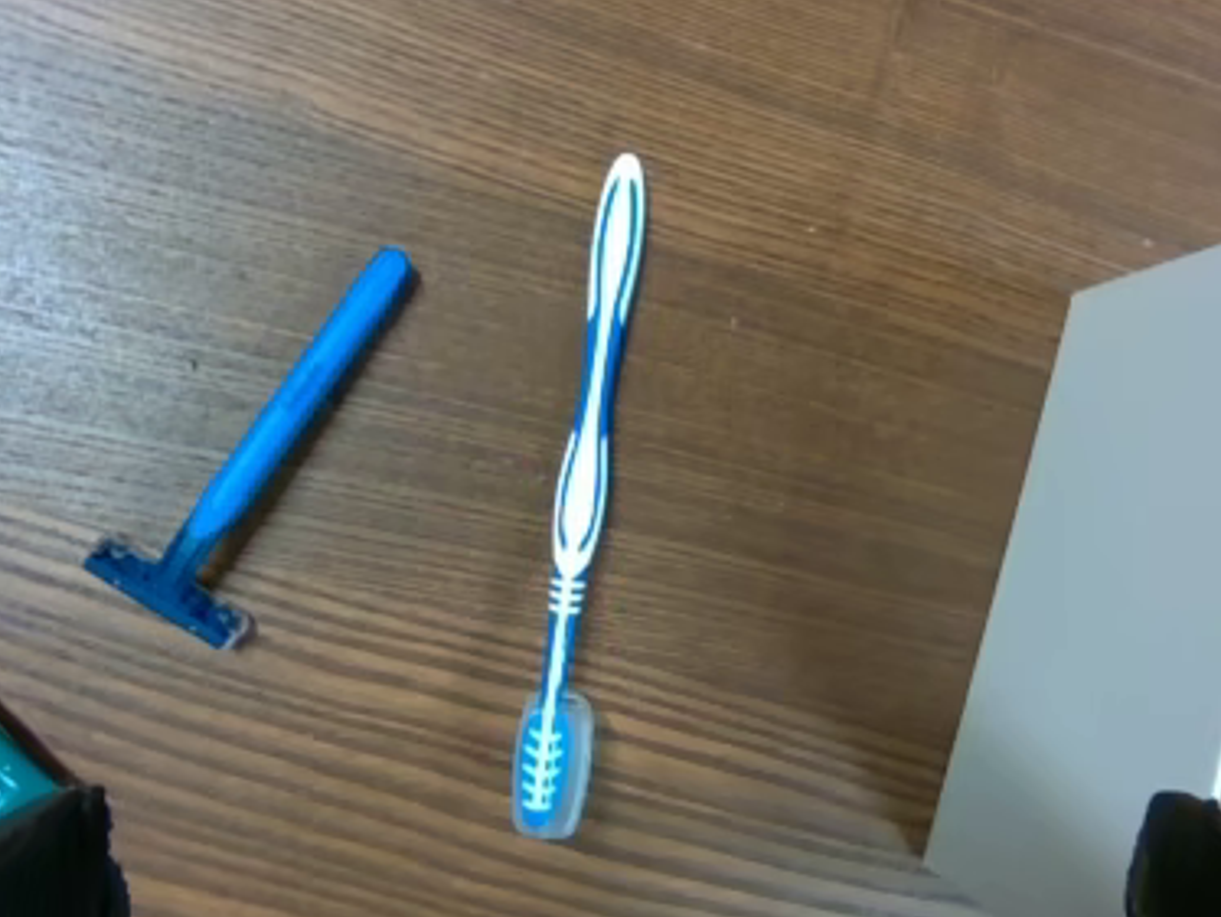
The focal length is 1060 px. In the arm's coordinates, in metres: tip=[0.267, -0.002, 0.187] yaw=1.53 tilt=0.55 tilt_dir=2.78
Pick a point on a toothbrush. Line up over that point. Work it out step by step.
Toothbrush: at (556, 729)
Where the gripper would land: (485, 634)
Offset right in the picture ≈ 0.018 m
Offset up in the picture ≈ -0.022 m
Picture right, in the arm's axes = (cos(yaw), sin(yaw)) = (cos(1.53), sin(1.53)) = (0.041, 0.999)
Picture up, in the arm's axes = (-sin(yaw), cos(yaw)) = (-0.999, 0.041)
Move = offset right × picture right + offset up × picture up = 0.018 × (0.041, 0.999) + (-0.022) × (-0.999, 0.041) = (0.023, 0.017) m
New position = tip + move = (0.267, -0.002) + (0.023, 0.017) = (0.290, 0.015) m
Length of the move = √(0.023² + 0.017²) = 0.029 m
Lined up before the move (within 0.02 m)? 0.029 ≥ 0.02, so no
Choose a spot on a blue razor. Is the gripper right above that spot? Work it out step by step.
Blue razor: at (158, 582)
Where the gripper would land: (485, 634)
Offset right in the picture ≈ -0.082 m
Offset up in the picture ≈ 0.015 m
Picture right, in the arm's axes = (cos(yaw), sin(yaw)) = (cos(1.53), sin(1.53)) = (0.041, 0.999)
Picture up, in the arm's axes = (-sin(yaw), cos(yaw)) = (-0.999, 0.041)
Move = offset right × picture right + offset up × picture up = -0.082 × (0.041, 0.999) + 0.015 × (-0.999, 0.041) = (-0.018, -0.081) m
New position = tip + move = (0.267, -0.002) + (-0.018, -0.081) = (0.249, -0.083) m
Length of the move = √((-0.018)² + (-0.081)²) = 0.083 m
Lined up (within 0.02 m)? 0.083 ≥ 0.02, so no
